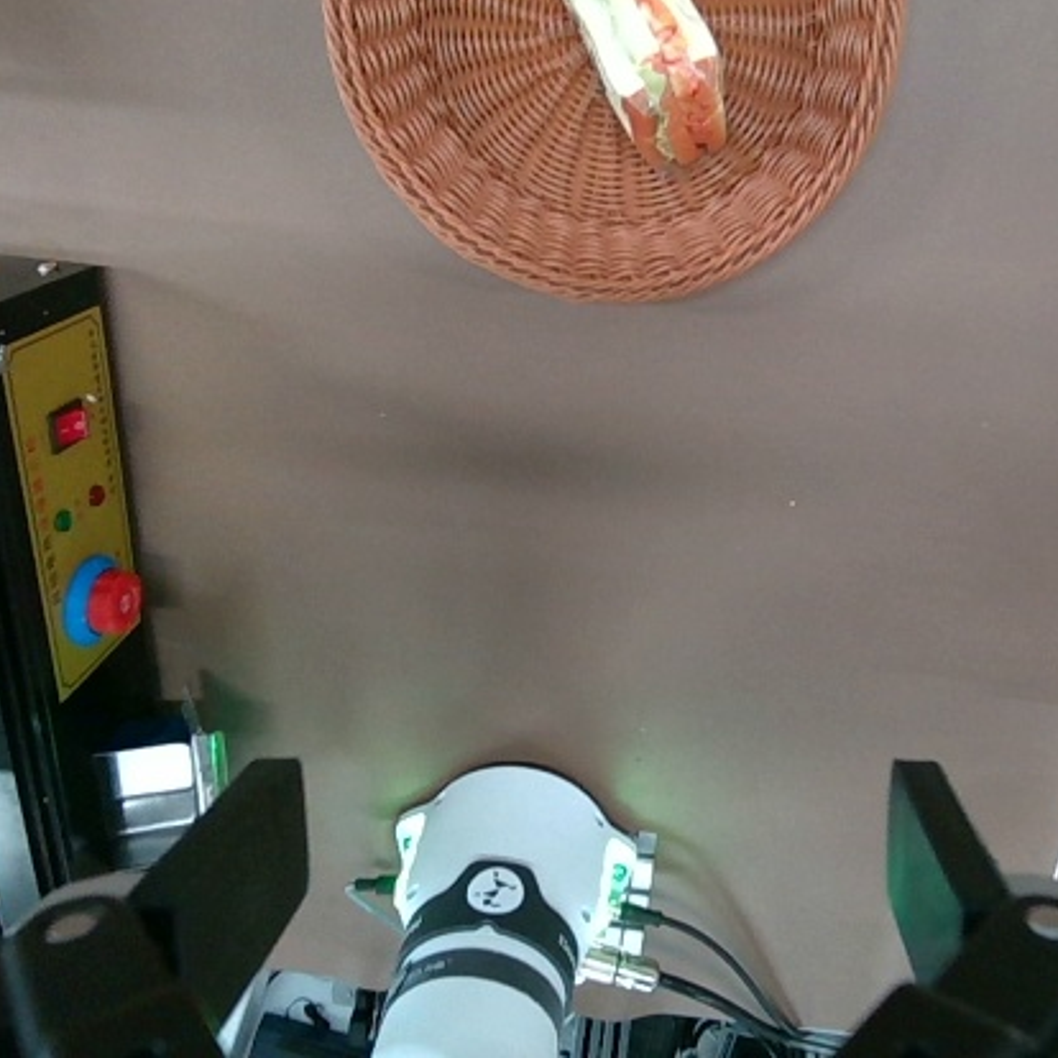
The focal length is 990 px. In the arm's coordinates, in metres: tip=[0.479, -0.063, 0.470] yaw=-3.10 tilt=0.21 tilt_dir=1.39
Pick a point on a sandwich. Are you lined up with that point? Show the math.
Sandwich: at (635, 8)
Spot straight below the gripper: (686, 284)
Error right in the image: about -0.021 m
Error up in the image: about 0.138 m
Image right, in the arm's axes = (cos(yaw), sin(yaw)) = (cos(-3.10), sin(-3.10)) = (-0.999, -0.042)
Image up, in the arm's axes = (-sin(yaw), cos(yaw)) = (0.042, -0.999)
Move = error right * image right + error up * image up = -0.021 * (-0.999, -0.042) + 0.138 * (0.042, -0.999) = (0.027, -0.137) m
Target = tip + move = (0.479, -0.063) + (0.027, -0.137) = (0.506, -0.200) m
Length of the move = sqrt(0.027^2 + (-0.137)^2) = 0.140 m
Lined up (within 0.02 m)? 0.140 >= 0.02, so no
